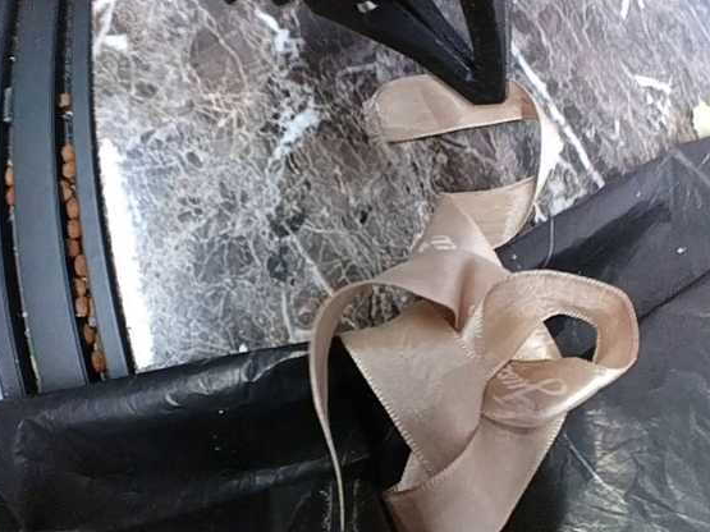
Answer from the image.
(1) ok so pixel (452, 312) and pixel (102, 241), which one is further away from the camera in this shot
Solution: pixel (102, 241)
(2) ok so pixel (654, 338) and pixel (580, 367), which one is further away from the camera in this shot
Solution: pixel (654, 338)
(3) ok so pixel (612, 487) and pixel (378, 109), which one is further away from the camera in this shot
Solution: pixel (378, 109)
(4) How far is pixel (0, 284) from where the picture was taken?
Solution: 13.1 centimetres
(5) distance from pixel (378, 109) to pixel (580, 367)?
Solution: 12.6 centimetres
